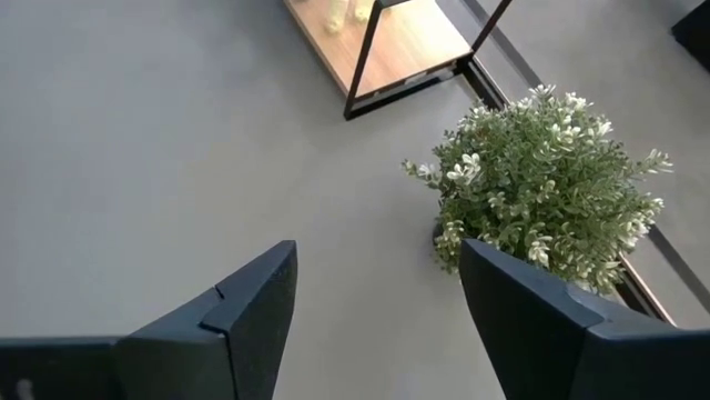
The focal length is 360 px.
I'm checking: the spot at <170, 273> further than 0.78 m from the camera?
No
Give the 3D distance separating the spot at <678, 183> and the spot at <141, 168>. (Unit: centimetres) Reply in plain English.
The distance of the spot at <678, 183> from the spot at <141, 168> is about 213.8 cm.
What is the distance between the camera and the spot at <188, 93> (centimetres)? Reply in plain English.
The camera sees the spot at <188, 93> at a depth of 43.8 cm.
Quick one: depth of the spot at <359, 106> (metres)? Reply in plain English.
The spot at <359, 106> lies at roughly 0.465 m from the camera.
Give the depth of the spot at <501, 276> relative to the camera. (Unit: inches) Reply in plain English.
From the viewpoint of this photo, the spot at <501, 276> is 3.2 in away.
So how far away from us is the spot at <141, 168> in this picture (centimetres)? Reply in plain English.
The spot at <141, 168> lies at roughly 39.5 cm from the camera.
